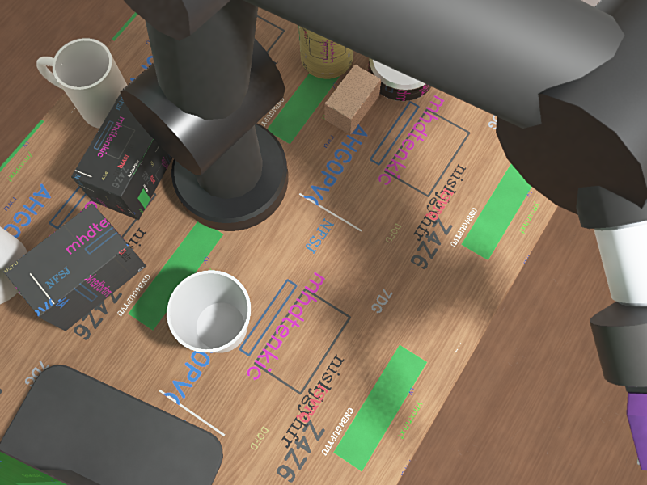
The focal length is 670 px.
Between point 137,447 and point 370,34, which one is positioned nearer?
point 370,34

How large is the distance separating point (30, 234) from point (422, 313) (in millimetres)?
460

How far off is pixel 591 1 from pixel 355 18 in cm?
79.4

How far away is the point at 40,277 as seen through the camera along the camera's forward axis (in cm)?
68.9

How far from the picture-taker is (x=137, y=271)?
76.1 centimetres

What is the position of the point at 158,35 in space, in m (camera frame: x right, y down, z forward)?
(-0.109, -0.138, 0.448)

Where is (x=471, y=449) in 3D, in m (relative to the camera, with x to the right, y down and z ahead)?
(0.339, 0.475, 1.549)

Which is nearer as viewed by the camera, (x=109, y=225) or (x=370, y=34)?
(x=370, y=34)

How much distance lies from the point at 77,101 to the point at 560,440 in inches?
50.99

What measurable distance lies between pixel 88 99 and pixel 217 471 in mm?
432

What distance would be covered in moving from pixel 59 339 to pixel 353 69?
0.457 m

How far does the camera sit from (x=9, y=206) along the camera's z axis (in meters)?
0.794

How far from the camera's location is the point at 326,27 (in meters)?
0.363

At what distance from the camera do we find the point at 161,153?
0.776m

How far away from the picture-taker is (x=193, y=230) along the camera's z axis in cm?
78.3

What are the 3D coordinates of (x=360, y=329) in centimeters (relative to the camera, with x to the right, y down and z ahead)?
(4.1, 9.6, 74.4)

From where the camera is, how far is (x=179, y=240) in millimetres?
779

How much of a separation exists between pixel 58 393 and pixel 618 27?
24.63 inches

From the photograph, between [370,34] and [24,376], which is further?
[24,376]

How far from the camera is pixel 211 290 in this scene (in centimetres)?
72.1

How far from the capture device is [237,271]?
767mm
